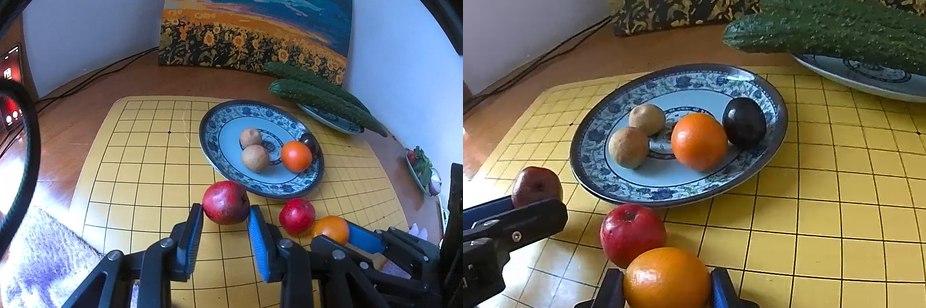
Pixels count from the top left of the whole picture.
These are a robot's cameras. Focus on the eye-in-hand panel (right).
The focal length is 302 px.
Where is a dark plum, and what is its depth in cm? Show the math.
Pixel: (744, 120)
Edges: (734, 98), (754, 148)
Span in the image = √((754 - 734)² + (148 - 98)²) = 54 px
Real span ≈ 3.0 cm
Distance = focal length × real span / span in the image = 302 × 3.0 / 54 = 16.8 cm
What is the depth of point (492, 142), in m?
0.293
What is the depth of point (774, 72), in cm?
23.2
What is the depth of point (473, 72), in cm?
42.6
